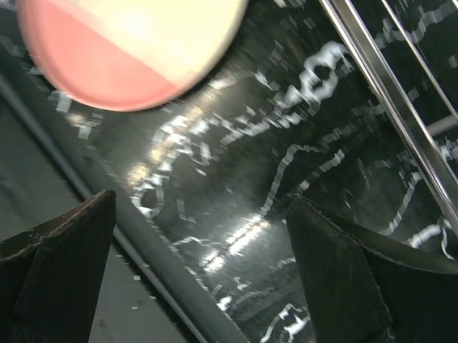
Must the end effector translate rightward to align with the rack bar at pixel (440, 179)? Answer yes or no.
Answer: yes
